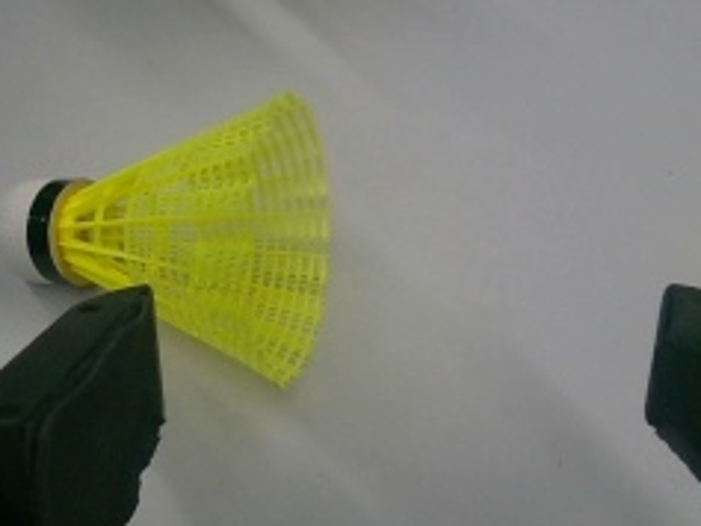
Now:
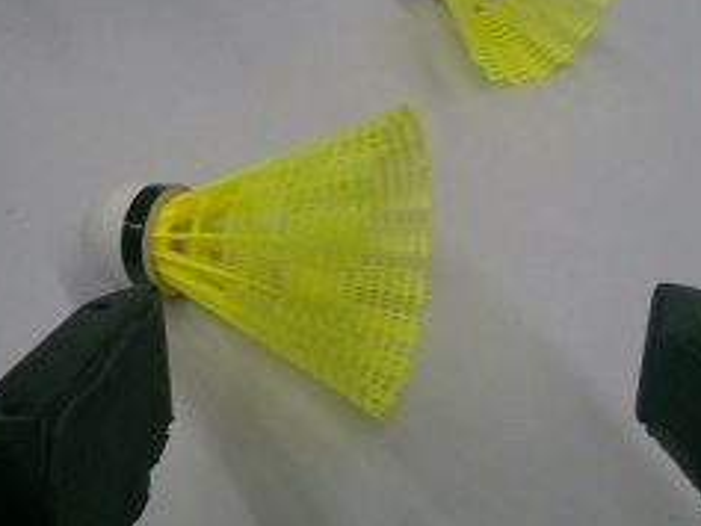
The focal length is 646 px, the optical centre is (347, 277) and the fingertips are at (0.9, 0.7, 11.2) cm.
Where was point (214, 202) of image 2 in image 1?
[116, 192]
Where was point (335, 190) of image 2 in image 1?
[234, 178]
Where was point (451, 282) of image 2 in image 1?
[351, 261]
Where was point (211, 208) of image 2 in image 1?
[113, 198]
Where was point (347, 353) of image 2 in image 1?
[253, 330]
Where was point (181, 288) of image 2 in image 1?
[89, 276]
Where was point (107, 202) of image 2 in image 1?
[12, 198]
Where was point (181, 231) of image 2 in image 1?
[86, 221]
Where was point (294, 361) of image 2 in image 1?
[202, 339]
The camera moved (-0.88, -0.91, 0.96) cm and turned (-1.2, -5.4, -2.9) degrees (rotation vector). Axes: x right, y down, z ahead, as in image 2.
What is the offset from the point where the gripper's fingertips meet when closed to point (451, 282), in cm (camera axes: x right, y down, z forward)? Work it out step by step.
Same point in image 1: (351, 261)
Lens distortion: small
With the camera's turn undone = (351, 261) rotated by (1.2, 5.4, 2.9) degrees = (413, 249)
Shift in x = 413 - 451 = -38 px
Pixels from centre = 413 - 347 = 66 px
Depth = (focal length * move right - pixels from centre * move ahead) / shift = (646 * (-0.88) - 66 * 0.96) / (-38) = (-568.48 - 63.36) / (-38) = -631.84 / (-38) = 16.6 cm
Right of the camera = (x - centre x) * depth / focal length = (451 - 347) * 16.6 / 646 = 2.7 cm
Down from the camera = (y - centre y) * depth / focal length = (282 - 277) * 16.6 / 646 = 0.1 cm
Offset = (right, down, depth) - fingertips = (2.7, 0.1, 16.6) - (0.9, 0.7, 11.2) = (1.8, -0.6, 5.4) cm
Would closing now pinch that exact spot? no
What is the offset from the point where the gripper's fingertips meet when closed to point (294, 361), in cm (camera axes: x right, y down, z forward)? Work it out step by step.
Same point in image 1: (202, 339)
Lens distortion: small
With the camera's turn undone = (202, 339) rotated by (1.2, 5.4, 2.9) degrees = (262, 319)
Shift in y = 319 - 361 = -42 px
Pixels from centre = 319 - 277 = 42 px
Depth = (focal length * move down - pixels from centre * move ahead) / shift = (646 * (-0.91) - 42 * 0.96) / (-42) = (-587.86 - 40.32) / (-42) = -628.18 / (-42) = 15.0 cm
Right of the camera = (x - centre x) * depth / focal length = (294 - 347) * 15.0 / 646 = -1.2 cm
Down from the camera = (y - centre y) * depth / focal length = (361 - 277) * 15.0 / 646 = 2.0 cm
Offset = (right, down, depth) - fingertips = (-1.2, 2.0, 15.0) - (0.9, 0.7, 11.2) = (-2.1, 1.3, 3.8) cm
Would closing now pinch that exact spot? no
